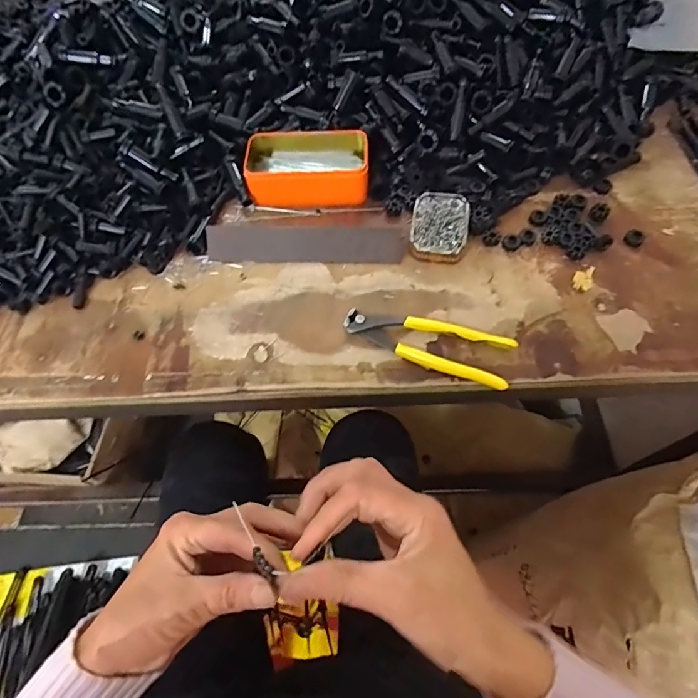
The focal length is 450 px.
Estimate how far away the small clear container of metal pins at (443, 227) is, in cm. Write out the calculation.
Edge pixels: (439, 192), (439, 262)
True size across the line of sight ≈ 7.9 cm
Size in pixels = 262 - 192 = 70 px
Depth = focal length · true size / size in pixels = 450 · 7.9 / 70 = 50.8 cm
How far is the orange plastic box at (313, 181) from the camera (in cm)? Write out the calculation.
Edge pixels: (242, 171), (368, 168)
True size across the line of sight ≈ 15.4 cm
Size in pixels = √((368 - 242)² + (171 - 168)²) = 126 px
Depth = focal length · true size / size in pixels = 450 · 15.4 / 126 = 55.0 cm
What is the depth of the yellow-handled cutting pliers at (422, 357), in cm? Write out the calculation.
Edge pixels: (352, 308), (509, 348)
True size across the line of sight ≈ 16.3 cm
Size in pixels = √((509 - 352)² + (348 - 308)²) = 162 px
Depth = focal length · true size / size in pixels = 450 · 16.3 / 162 = 45.3 cm
